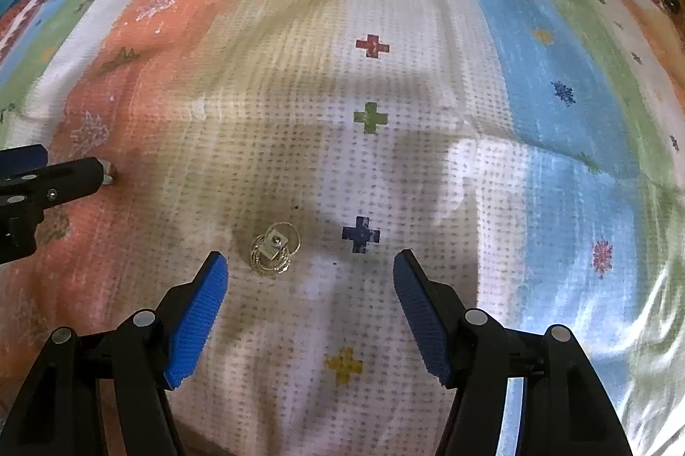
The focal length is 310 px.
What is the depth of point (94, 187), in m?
0.12
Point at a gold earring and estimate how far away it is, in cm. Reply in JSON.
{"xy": [273, 250], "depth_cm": 12.9}
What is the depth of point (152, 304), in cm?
12.3
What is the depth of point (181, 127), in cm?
15.8
